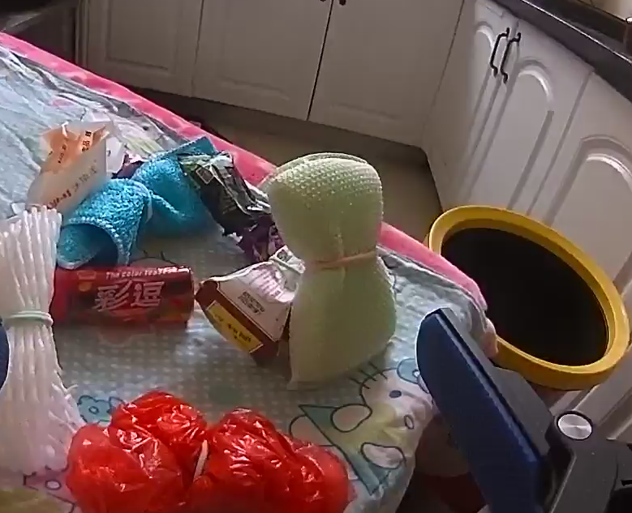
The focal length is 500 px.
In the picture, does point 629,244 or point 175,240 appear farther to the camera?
point 629,244

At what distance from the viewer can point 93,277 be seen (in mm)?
270

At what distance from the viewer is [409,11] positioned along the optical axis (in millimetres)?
1439

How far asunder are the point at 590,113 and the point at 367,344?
2.196 ft

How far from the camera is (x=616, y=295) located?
1.773 feet

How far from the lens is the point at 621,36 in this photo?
94.3cm

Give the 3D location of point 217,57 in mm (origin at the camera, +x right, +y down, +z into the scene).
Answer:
(-315, -667, 1558)

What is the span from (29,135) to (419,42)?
1380mm

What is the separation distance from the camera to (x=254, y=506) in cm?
18.9

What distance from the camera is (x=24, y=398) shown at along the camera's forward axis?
183 mm

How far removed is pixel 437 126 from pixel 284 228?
4.765 ft

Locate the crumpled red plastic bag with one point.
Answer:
(208, 469)

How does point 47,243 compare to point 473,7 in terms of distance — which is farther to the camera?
point 473,7

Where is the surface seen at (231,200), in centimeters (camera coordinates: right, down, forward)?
(-6.2, -4.1, 36.1)

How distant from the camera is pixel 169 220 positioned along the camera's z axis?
1.128 ft

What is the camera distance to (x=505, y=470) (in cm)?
8.1

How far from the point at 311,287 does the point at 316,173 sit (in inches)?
2.45

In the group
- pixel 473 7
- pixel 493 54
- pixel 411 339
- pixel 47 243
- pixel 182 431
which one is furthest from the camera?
pixel 473 7
